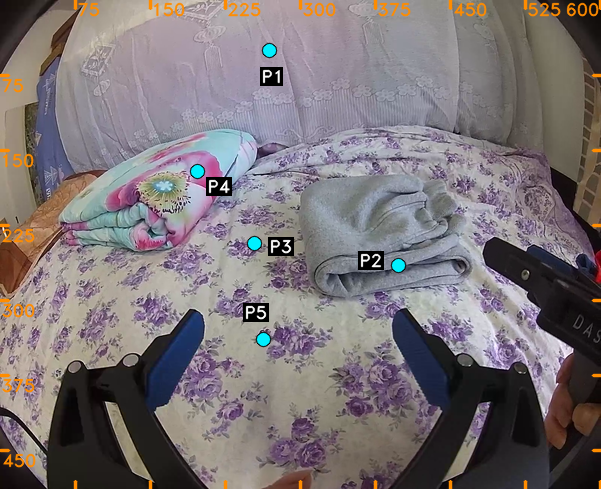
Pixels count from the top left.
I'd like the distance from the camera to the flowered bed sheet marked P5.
I'd estimate 0.211 metres.

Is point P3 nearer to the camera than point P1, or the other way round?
Should be point P3.

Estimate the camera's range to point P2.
0.242 metres, roughly.

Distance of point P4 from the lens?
About 0.368 metres.

